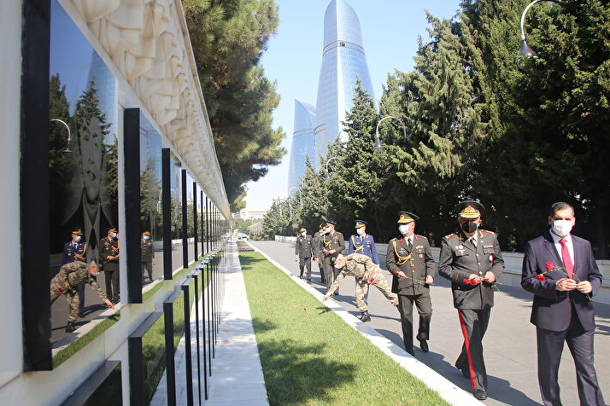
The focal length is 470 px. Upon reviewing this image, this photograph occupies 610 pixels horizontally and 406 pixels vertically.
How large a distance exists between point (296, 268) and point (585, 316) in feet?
65.5

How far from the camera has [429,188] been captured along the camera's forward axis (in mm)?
20268

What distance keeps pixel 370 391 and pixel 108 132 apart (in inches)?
179

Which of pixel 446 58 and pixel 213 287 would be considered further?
pixel 446 58

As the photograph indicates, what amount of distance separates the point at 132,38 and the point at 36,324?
1.17 meters

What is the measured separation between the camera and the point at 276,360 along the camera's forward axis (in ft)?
21.9

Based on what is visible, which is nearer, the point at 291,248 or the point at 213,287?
the point at 213,287

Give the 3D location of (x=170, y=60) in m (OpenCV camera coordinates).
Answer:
(-0.70, -0.73, 2.40)

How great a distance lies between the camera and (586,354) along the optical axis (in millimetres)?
4291

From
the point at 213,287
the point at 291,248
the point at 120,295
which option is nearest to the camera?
the point at 120,295

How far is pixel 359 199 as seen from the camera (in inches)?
1144

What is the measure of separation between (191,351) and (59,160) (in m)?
2.91

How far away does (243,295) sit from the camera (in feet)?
45.0

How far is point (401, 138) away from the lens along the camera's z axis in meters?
21.8

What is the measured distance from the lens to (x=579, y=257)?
179 inches

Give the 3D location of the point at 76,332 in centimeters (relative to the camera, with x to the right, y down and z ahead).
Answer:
(-60, 34, 120)

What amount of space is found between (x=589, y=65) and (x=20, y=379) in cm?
1321

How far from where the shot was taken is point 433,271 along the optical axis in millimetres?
7373

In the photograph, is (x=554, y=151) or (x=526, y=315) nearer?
(x=526, y=315)

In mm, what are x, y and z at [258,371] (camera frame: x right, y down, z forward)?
(-626, 2261, 6206)

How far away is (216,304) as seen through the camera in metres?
7.93

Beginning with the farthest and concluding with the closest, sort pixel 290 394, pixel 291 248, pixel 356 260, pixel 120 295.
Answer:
pixel 291 248 → pixel 356 260 → pixel 290 394 → pixel 120 295

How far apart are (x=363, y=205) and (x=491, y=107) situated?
1182cm
